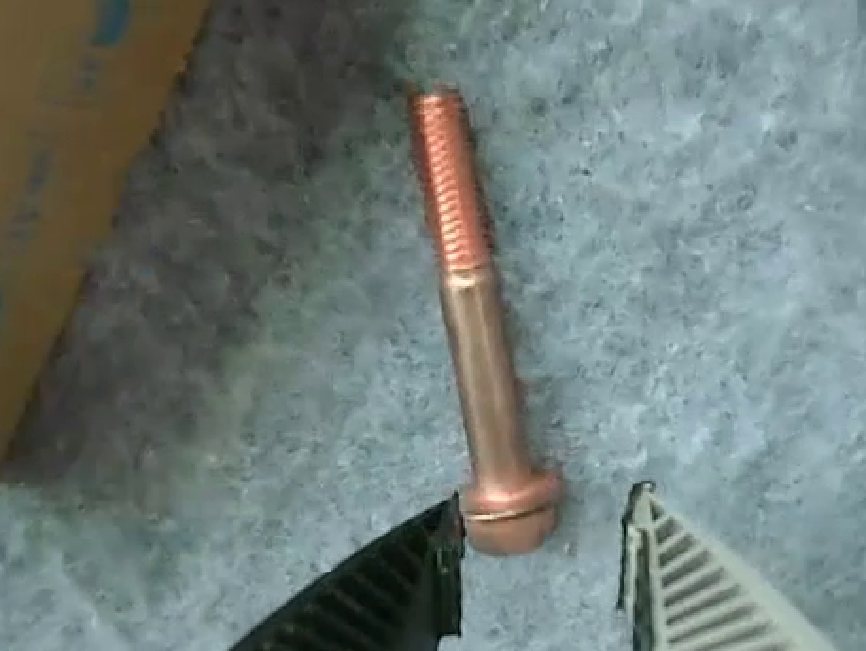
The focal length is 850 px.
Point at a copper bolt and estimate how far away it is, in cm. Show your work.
Position in the image: (471, 324)
Edge pixels: (457, 93), (518, 550)
Span in the image = √((518 - 457)² + (550 - 93)²) = 461 px
Real span ≈ 7.5 cm
Distance = focal length · real span / span in the image = 850 · 7.5 / 461 = 13.8 cm
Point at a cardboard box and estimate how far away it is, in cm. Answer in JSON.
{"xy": [19, 201], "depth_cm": 11.6}
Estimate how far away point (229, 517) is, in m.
0.160
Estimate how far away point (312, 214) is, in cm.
14.2
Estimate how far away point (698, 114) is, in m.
0.133
